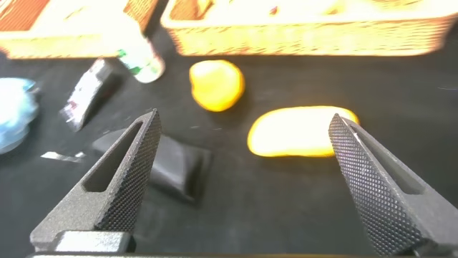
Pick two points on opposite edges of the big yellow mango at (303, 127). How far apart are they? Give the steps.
Actual span ≈ 5.7 cm
Edge pixels: (303, 107), (303, 155)
Apparent span = 155 - 107 = 48 px
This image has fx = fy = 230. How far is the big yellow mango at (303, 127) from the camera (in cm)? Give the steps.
Depth = focal length * actual span / apparent span = 230 * 5.7 / 48 = 27.3 cm
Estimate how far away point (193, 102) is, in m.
0.374
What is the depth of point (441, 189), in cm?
23.6
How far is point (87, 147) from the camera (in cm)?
39.2
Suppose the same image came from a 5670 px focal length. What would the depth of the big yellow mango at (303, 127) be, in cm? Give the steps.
Depth = focal length * actual span / apparent span = 5670 * 5.7 / 48 = 673.3 cm
